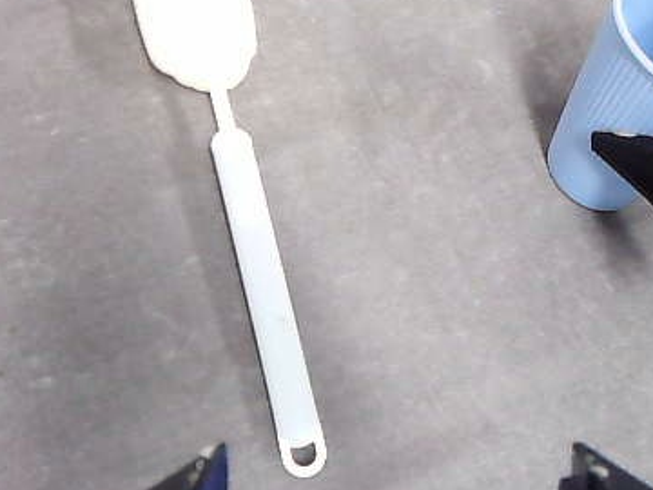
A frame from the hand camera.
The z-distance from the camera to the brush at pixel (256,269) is 0.372 metres.
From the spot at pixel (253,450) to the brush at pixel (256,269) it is 0.080 metres.
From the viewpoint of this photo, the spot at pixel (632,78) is 0.359 metres away.
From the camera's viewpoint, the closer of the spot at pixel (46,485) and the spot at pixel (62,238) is the spot at pixel (46,485).
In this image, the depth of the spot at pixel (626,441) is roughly 0.380 metres.
